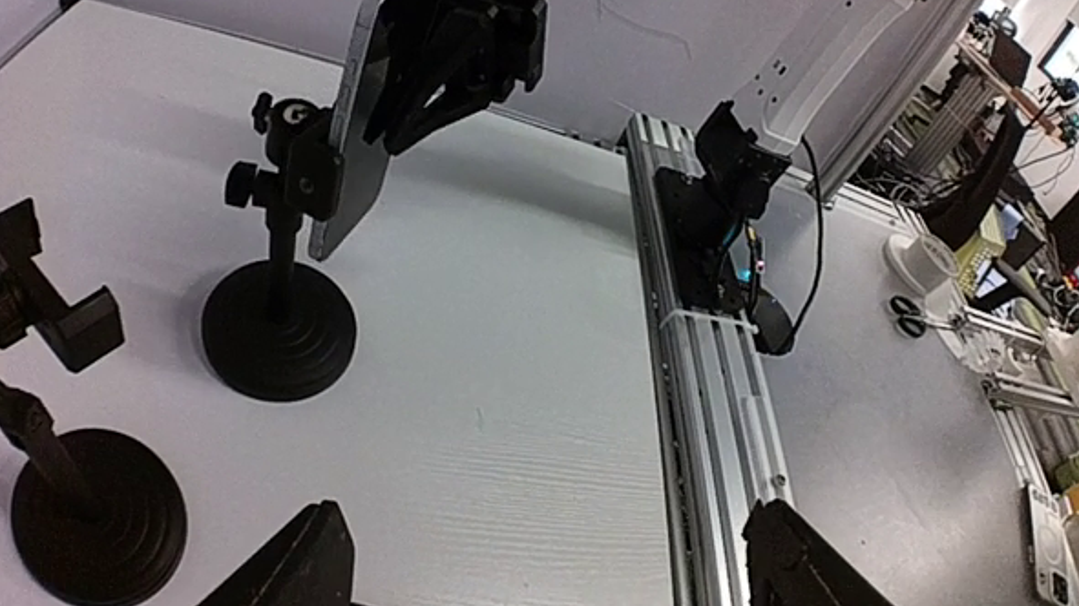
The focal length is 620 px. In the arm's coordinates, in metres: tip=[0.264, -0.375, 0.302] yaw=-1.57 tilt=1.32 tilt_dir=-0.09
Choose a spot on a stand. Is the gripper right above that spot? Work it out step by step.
Stand: pixel (280, 329)
Spot straight below the gripper: below the picture
Gap right in the picture ≈ -0.097 m
Gap up in the picture ≈ 0.215 m
Picture right, in the arm's axes = (cos(yaw), sin(yaw)) = (cos(-1.57), sin(-1.57)) = (0.001, -1.000)
Picture up, in the arm's axes = (-sin(yaw), cos(yaw)) = (1.000, 0.001)
Move = gap right × picture right + gap up × picture up = -0.097 × (0.001, -1.000) + 0.215 × (1.000, 0.001) = (0.215, 0.097) m
Goal = tip + move = (0.264, -0.375) + (0.215, 0.097) = (0.479, -0.278) m
Distance to move = √(0.215² + 0.097²) = 0.236 m
Lined up (within 0.02 m)? 0.236 ≥ 0.02, so no
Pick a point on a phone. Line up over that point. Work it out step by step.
Phone: pixel (371, 103)
Spot straight below the gripper: below the picture
Gap right in the picture ≈ -0.061 m
Gap up in the picture ≈ 0.192 m
Picture right, in the arm's axes = (cos(yaw), sin(yaw)) = (cos(-1.57), sin(-1.57)) = (0.001, -1.000)
Picture up, in the arm's axes = (-sin(yaw), cos(yaw)) = (1.000, 0.001)
Move = gap right × picture right + gap up × picture up = -0.061 × (0.001, -1.000) + 0.192 × (1.000, 0.001) = (0.192, 0.061) m
Goal = tip + move = (0.264, -0.375) + (0.192, 0.061) = (0.456, -0.314) m
Distance to move = √(0.192² + 0.061²) = 0.201 m
Lined up to begin with (within 0.02 m)? 0.201 ≥ 0.02, so no
